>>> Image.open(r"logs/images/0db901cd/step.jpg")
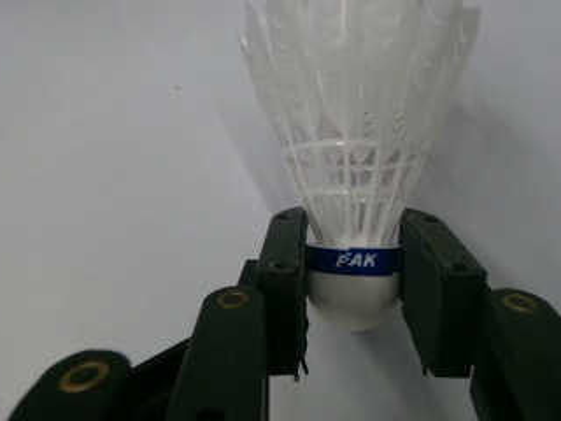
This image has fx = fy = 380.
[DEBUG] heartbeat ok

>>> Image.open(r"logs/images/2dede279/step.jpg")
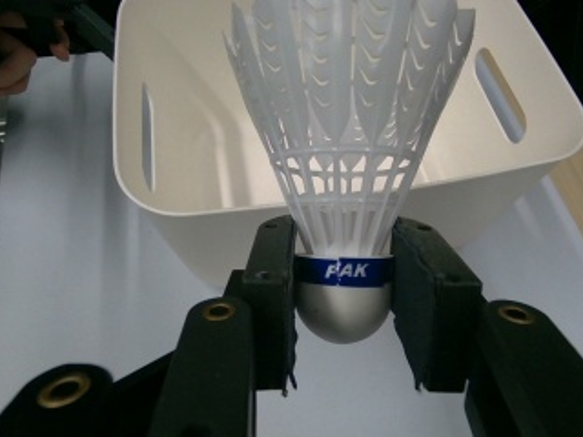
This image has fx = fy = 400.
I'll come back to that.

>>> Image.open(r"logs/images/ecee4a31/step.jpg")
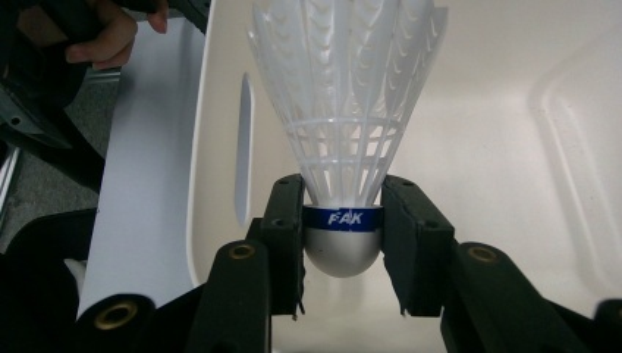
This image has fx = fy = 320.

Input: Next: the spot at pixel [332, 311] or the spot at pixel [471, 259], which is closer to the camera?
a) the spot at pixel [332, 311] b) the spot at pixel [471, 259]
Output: b)
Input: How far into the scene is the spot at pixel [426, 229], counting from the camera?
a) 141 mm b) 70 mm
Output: b)
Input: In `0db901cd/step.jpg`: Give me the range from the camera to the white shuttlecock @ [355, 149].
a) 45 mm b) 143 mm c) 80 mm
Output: c)
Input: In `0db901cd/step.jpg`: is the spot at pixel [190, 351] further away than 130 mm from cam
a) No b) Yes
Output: a)
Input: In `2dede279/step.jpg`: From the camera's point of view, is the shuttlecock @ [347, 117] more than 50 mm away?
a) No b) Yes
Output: b)
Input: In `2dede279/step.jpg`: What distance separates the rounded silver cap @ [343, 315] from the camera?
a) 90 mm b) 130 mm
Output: a)
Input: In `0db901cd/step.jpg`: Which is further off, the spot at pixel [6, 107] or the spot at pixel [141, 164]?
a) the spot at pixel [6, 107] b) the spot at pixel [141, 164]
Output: a)
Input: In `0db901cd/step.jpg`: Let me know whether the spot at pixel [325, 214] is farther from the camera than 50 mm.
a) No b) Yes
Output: b)
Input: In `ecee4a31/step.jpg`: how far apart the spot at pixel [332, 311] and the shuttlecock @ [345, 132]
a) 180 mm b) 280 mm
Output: a)
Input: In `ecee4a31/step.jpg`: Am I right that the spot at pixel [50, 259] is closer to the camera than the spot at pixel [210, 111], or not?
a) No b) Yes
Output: a)
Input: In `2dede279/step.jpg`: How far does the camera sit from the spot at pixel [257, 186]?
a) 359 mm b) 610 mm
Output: a)
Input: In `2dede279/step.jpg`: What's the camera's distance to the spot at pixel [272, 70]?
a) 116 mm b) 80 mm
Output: b)
